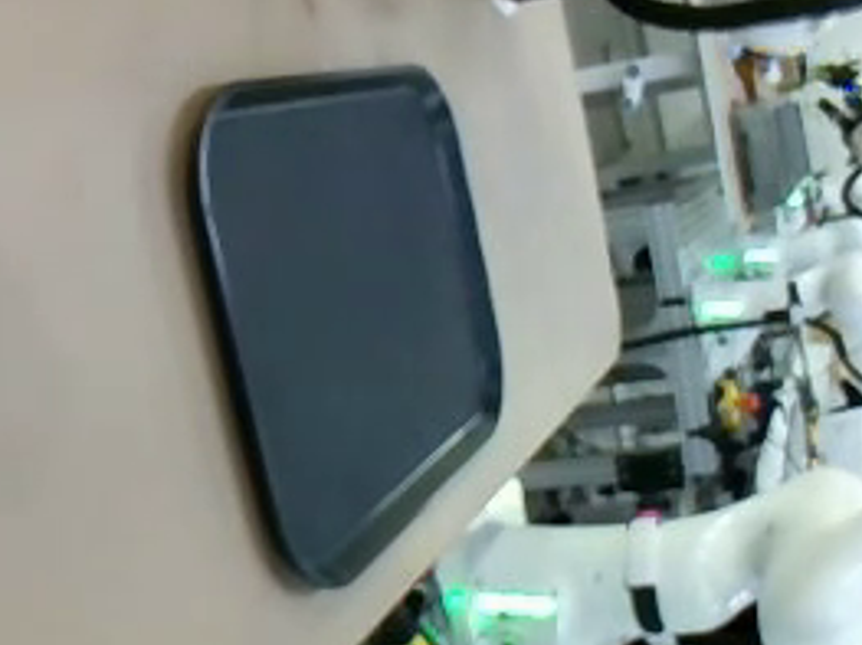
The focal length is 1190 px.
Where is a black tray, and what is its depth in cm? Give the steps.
Pixel: (339, 230)
Endpoints: (306, 77), (397, 533)
Span in pixels = √((397 − 306)² + (533 − 77)²) = 465 px
Actual span ≈ 26.3 cm
Depth = focal length × actual span ÷ span in pixels = 1190 × 26.3 ÷ 465 = 67.3 cm
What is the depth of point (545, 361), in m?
0.999
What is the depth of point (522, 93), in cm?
101.6
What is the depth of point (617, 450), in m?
2.721
